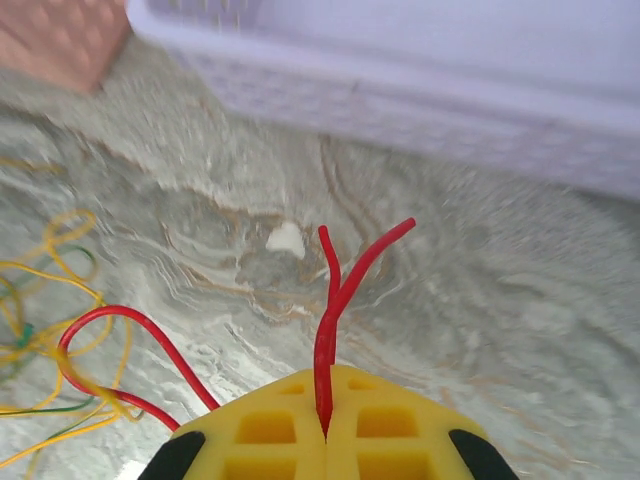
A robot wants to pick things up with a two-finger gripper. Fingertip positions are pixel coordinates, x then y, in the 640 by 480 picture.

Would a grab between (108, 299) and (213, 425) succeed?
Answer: Yes

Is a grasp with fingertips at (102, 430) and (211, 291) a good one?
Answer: No

